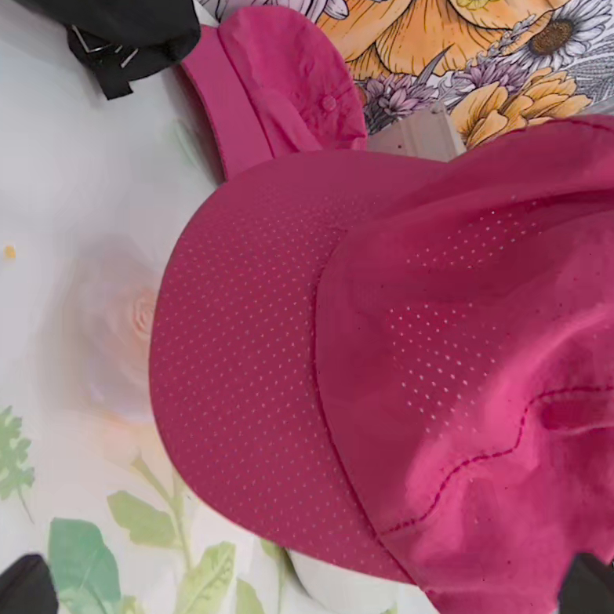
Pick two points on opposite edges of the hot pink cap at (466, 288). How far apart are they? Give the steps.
Physical span ~ 16.2 cm
Endpoints: (298, 550), (575, 119)
Span in pixels = sqrt((575 - 298)**2 + (550 - 119)**2) = 512 px
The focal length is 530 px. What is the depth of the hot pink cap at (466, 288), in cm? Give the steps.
Distance = focal length * physical span / span in pixels = 530 * 16.2 / 512 = 16.8 cm
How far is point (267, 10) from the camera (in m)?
0.516
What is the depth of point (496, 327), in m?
0.158
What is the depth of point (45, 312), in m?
0.248
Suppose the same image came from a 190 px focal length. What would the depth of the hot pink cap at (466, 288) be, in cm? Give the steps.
Distance = focal length * physical span / span in pixels = 190 * 16.2 / 512 = 6.0 cm
